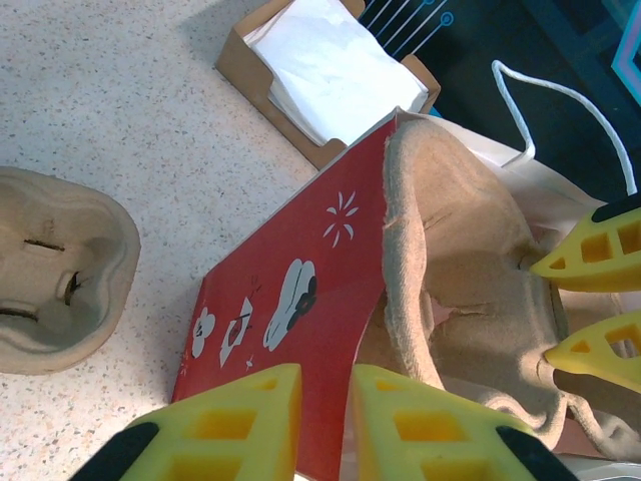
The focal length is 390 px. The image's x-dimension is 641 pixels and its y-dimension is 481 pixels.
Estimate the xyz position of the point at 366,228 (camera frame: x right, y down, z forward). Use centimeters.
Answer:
(1.3, -0.3, 11.2)

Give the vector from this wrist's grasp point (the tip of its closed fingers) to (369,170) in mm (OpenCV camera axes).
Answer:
(14, -55, 26)

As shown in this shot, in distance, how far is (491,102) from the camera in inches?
22.07

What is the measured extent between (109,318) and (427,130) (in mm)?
194

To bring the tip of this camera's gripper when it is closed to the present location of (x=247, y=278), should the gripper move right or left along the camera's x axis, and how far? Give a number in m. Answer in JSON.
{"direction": "left", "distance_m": 0.040}

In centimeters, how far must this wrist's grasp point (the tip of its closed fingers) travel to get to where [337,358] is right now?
1.2

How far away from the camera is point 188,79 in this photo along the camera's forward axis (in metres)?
0.395

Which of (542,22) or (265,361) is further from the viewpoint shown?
(542,22)

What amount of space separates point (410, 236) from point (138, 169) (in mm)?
310

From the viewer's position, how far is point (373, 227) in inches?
4.26

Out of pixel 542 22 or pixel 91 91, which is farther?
pixel 542 22

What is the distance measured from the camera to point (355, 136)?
0.436 m

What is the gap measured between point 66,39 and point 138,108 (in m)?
0.083

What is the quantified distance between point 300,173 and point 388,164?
327mm

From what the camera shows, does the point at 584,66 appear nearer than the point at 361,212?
No

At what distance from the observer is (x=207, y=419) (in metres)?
0.069

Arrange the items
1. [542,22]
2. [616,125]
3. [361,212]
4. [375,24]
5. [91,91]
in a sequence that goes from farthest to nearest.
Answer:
1. [375,24]
2. [616,125]
3. [542,22]
4. [91,91]
5. [361,212]

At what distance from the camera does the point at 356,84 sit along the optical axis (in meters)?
0.468

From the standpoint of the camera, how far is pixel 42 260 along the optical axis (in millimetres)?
242

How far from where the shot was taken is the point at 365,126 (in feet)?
1.483

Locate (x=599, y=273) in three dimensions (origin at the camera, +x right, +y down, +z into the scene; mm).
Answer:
(106, 13, 146)

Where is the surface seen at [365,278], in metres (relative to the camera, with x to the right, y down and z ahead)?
(0.012, 0.010, 0.105)

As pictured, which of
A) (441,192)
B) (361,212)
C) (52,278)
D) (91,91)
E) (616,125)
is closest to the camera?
(361,212)

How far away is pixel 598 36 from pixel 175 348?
56.2 cm

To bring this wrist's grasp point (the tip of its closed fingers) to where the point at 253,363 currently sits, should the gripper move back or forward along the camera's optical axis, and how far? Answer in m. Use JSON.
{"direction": "forward", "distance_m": 0.066}

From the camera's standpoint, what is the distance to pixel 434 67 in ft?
1.873

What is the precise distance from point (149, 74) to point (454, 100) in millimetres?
428
